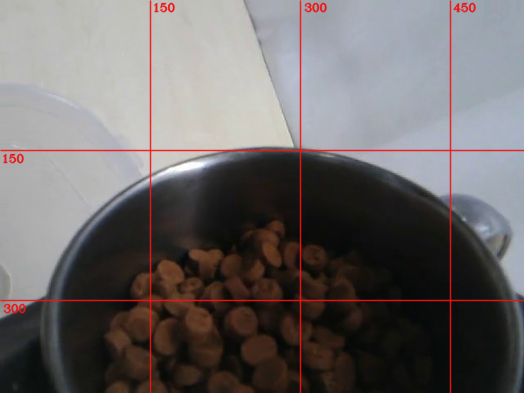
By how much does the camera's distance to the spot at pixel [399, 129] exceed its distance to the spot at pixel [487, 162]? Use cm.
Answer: 5.9 cm
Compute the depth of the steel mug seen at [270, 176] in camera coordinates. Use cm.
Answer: 11.5 cm
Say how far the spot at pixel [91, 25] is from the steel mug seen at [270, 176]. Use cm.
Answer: 33.4 cm
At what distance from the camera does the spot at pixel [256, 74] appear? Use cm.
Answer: 53.6 cm
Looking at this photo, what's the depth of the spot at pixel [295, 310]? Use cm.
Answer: 8.2 cm
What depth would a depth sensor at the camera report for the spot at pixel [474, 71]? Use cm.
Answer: 38.0 cm
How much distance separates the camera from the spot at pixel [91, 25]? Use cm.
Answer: 37.4 cm
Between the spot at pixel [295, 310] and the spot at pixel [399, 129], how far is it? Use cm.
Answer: 38.8 cm
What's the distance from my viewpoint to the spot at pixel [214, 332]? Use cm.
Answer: 7.3 cm
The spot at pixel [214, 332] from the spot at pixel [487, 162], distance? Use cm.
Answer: 37.4 cm
